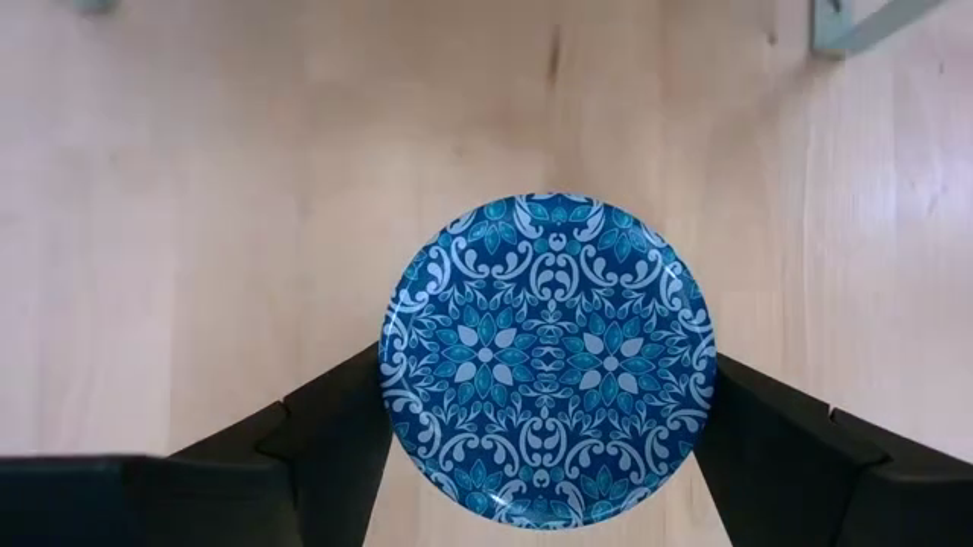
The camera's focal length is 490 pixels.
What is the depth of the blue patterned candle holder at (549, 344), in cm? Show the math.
True size ≈ 6.0 cm
Edge pixels: (380, 360), (715, 360)
Size in the image = 715 - 380 = 335 px
Depth = focal length × true size / size in the image = 490 × 6.0 / 335 = 8.8 cm
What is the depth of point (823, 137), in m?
0.194
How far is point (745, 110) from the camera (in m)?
0.193
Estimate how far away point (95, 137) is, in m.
0.183
